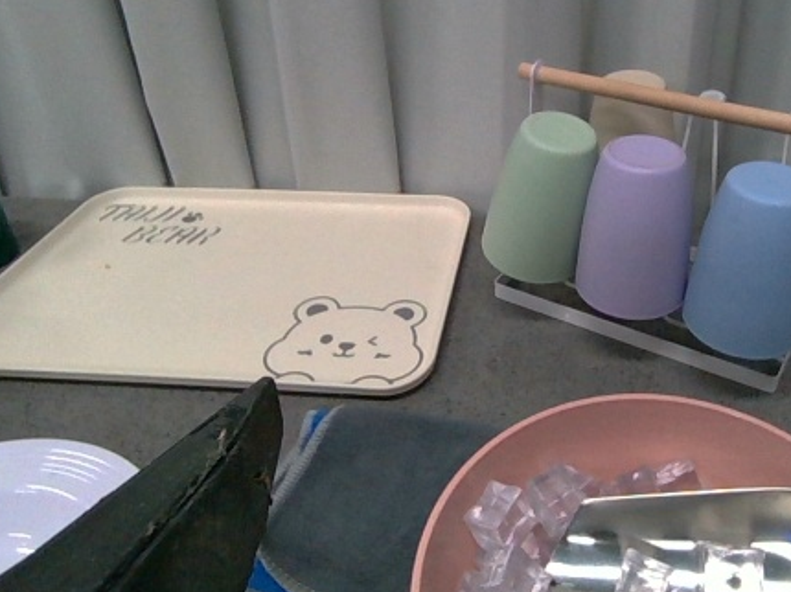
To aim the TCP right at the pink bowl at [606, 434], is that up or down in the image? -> down
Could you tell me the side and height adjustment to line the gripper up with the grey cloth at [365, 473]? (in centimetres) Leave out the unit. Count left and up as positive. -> [+9.1, -26.4]
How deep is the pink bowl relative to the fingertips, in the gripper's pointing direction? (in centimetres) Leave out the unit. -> 18.6
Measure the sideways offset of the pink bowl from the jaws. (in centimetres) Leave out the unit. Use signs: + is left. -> -4.0
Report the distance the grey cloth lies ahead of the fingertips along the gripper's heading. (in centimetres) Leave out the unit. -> 22.2
